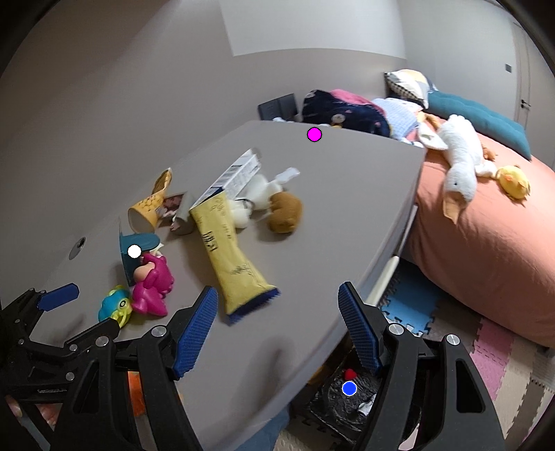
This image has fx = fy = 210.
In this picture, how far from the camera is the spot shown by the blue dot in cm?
Estimated at 61.2 centimetres.

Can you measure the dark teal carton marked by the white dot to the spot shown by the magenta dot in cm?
Straight line: 38.8 centimetres.

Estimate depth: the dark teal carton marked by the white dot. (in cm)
About 18.9 centimetres from the camera.

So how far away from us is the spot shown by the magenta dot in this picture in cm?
That's 40.7 centimetres.

